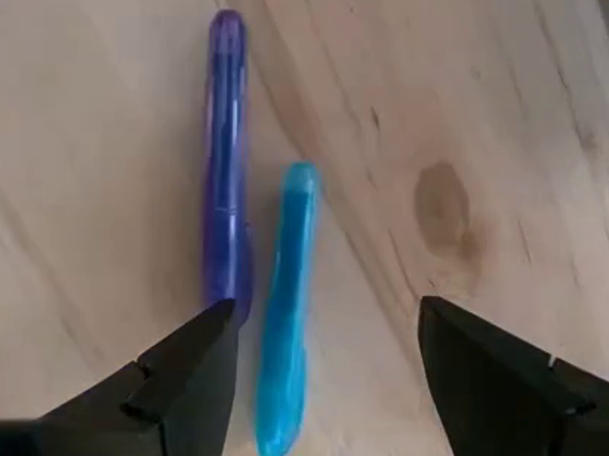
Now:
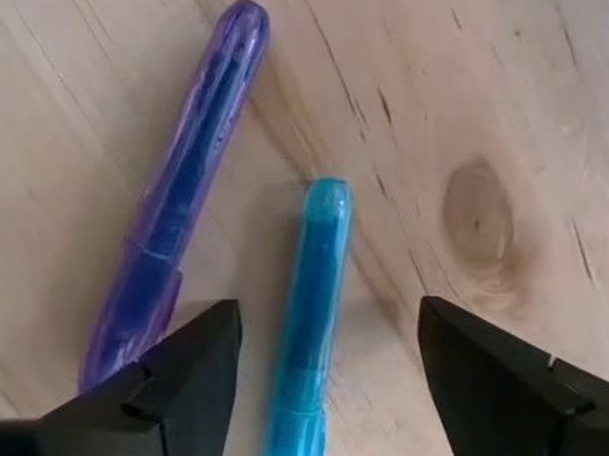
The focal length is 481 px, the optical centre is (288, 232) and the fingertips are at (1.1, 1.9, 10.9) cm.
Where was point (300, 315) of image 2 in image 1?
[284, 267]
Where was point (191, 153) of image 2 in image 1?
[224, 132]
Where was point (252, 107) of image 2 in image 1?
[271, 104]
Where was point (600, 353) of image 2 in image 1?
[538, 323]
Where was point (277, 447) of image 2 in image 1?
[269, 376]
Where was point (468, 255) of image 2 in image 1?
[434, 238]
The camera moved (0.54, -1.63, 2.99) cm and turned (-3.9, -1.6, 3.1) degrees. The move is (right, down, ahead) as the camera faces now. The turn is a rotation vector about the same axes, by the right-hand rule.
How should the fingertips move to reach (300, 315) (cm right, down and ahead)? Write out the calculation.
Same point in image 1: (284, 267)
Lens distortion: small
Without the rotation = (284, 267) rotated by (3.9, 1.6, -3.1) degrees = (298, 234)
Shift in y = 234 - 315 = -81 px
Pixels from centre = 234 - 232 = 2 px
Depth = (focal length * move down - pixels from centre * move ahead) / shift = (481 * (-1.63) - 2 * 2.99) / (-81) = (-784.03 - 5.98) / (-81) = -790.01 / (-81) = 9.8 cm
Right of the camera = (x - centre x) * depth / focal length = (300 - 288) * 9.8 / 481 = 0.2 cm
Down from the camera = (y - centre y) * depth / focal length = (315 - 232) * 9.8 / 481 = 1.7 cm
Offset = (right, down, depth) - fingertips = (0.2, 1.7, 9.8) - (1.1, 1.9, 10.9) = (-0.9, -0.2, -1.1) cm
Would closing now pinch that exact spot? yes
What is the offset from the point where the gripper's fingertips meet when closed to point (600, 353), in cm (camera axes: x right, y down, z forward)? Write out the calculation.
Same point in image 1: (538, 323)
Lens distortion: small
Without the rotation = (538, 323) rotated by (3.9, 1.6, -3.1) degrees = (557, 277)
Shift in y = 277 - 353 = -76 px
Pixels from centre = 277 - 232 = 45 px
Depth = (focal length * move down - pixels from centre * move ahead) / shift = (481 * (-1.63) - 45 * 2.99) / (-76) = (-784.03 - 134.55) / (-76) = -918.58 / (-76) = 12.1 cm
Right of the camera: about 8.0 cm
Down from the camera: about 3.1 cm
Offset = (right, down, depth) - fingertips = (8.0, 3.1, 12.1) - (1.1, 1.9, 10.9) = (6.9, 1.2, 1.2) cm
Would closing now pinch that exact spot? no
